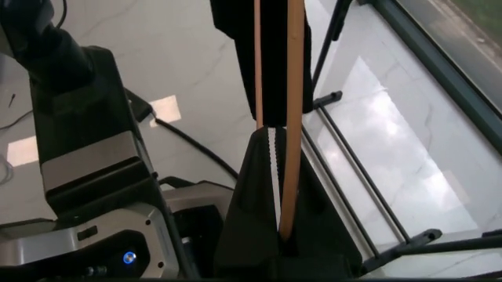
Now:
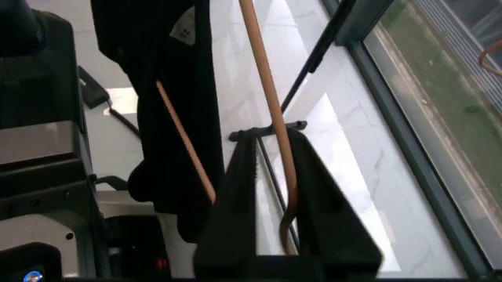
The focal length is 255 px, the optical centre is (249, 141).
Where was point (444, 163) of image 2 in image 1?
out of view
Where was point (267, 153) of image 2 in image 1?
[307, 131]
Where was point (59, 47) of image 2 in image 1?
[106, 73]
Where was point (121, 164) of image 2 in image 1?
[176, 165]
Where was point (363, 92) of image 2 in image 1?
[399, 46]
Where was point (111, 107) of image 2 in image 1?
[156, 117]
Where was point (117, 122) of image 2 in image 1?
[164, 130]
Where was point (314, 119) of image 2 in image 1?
[351, 87]
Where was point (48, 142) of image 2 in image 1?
[116, 151]
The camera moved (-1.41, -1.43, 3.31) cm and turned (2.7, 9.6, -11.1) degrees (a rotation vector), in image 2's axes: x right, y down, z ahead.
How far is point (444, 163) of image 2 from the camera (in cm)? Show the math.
Same point in image 1: out of view, so can't triangulate
Estimated depth ~ 126.1 cm
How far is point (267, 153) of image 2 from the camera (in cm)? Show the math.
Same point in image 1: (307, 131)
Lens distortion: small
Corrected for the turn = (307, 131) rotated by (-2.7, -9.6, 11.1) degrees = (263, 150)
Shift in x = 263 - 267 = -4 px, too small to triangulate
Estimated depth ~ 120.1 cm
